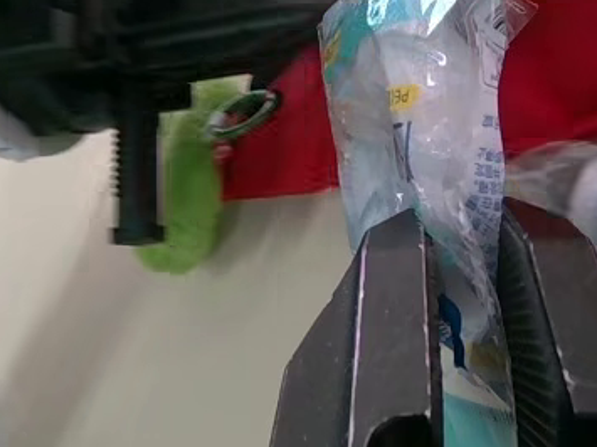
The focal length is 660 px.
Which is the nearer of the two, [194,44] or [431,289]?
[431,289]

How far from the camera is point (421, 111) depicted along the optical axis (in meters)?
0.091

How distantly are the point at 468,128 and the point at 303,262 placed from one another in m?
0.124

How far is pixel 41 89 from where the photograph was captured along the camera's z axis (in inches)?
7.12

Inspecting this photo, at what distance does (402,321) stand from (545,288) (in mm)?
16

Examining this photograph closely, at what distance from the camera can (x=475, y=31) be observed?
0.090 meters

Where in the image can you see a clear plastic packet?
(429, 5)

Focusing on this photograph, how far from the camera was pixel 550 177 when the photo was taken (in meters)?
0.134

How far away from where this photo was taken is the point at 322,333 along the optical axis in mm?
70

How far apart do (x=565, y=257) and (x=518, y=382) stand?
15 mm

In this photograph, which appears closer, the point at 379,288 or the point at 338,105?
the point at 379,288

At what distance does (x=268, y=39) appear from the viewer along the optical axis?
17.6cm

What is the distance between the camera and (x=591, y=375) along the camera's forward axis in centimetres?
6.0

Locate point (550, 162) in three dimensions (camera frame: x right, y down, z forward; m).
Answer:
(0.054, -0.013, 0.136)

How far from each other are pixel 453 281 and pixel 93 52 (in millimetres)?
123

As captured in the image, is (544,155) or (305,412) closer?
(305,412)

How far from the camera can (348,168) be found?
0.127m

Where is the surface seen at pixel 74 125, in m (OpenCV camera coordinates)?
(-0.065, -0.029, 0.201)
